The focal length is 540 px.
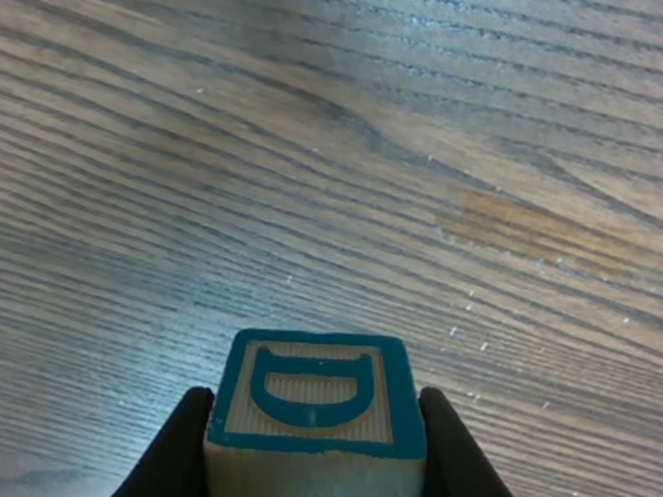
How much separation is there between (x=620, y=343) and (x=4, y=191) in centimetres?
21.1

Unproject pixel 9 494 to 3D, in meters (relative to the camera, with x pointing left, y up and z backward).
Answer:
(0.125, -0.095, -0.203)

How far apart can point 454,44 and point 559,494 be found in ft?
0.58

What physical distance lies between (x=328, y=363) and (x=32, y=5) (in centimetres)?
13.1

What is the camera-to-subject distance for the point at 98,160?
15.9 centimetres

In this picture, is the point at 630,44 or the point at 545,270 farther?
the point at 545,270

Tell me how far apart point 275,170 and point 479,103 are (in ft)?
0.21

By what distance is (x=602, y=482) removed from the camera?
21.7 cm

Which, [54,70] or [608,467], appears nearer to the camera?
[54,70]

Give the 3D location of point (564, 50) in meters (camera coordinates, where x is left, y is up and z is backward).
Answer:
(-0.067, 0.057, -0.157)

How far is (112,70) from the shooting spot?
0.15 m

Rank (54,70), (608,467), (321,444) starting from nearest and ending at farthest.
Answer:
1. (321,444)
2. (54,70)
3. (608,467)

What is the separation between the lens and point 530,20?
15.3 cm

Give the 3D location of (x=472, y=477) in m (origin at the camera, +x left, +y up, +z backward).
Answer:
(-0.017, -0.027, -0.066)

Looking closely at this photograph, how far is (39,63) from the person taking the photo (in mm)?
148

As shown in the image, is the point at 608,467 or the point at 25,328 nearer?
the point at 25,328

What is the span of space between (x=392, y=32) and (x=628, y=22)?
0.220 ft

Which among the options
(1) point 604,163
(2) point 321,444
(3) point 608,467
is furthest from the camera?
(3) point 608,467

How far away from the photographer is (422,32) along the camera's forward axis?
0.500 feet

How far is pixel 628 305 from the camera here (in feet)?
0.62

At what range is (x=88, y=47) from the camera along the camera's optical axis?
147mm

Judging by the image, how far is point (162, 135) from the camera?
0.16 metres

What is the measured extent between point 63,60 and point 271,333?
0.359 feet
